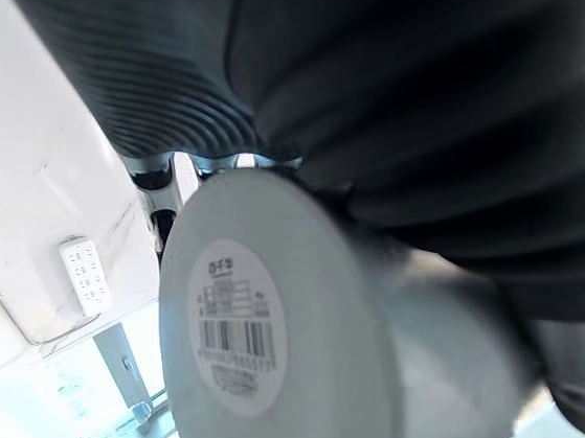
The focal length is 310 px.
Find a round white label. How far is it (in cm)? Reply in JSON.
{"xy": [234, 308], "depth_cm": 7.6}
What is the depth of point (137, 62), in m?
0.066
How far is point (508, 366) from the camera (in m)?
0.065
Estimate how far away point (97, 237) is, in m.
0.758
